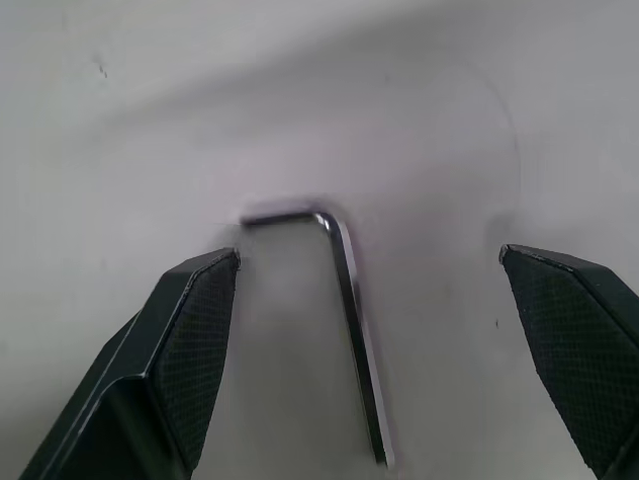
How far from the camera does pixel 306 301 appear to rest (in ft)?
0.35

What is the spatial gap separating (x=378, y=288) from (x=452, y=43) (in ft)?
0.23

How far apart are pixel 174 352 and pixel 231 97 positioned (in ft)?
0.23

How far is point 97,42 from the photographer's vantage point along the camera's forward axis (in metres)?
0.11

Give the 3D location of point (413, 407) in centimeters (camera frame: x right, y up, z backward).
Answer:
(2.4, -4.4, -10.3)

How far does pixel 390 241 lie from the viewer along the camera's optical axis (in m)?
0.11

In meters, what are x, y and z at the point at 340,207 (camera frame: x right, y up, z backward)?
(0.006, 0.009, -0.105)

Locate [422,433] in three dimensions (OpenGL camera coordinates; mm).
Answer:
(27, -51, -103)

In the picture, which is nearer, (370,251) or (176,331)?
(176,331)

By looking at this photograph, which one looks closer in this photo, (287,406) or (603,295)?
(603,295)

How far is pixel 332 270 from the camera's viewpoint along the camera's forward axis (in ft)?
0.35

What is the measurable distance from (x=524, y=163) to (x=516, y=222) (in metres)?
0.02

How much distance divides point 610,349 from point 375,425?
6.1cm

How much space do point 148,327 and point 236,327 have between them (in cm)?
4.1

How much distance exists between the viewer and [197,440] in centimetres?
7.0

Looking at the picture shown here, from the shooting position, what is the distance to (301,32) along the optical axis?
106 millimetres

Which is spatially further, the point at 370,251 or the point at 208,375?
the point at 370,251

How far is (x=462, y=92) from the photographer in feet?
0.36

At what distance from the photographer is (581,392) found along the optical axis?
0.232 feet

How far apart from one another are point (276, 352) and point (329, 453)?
29 millimetres

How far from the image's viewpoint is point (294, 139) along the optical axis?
106mm
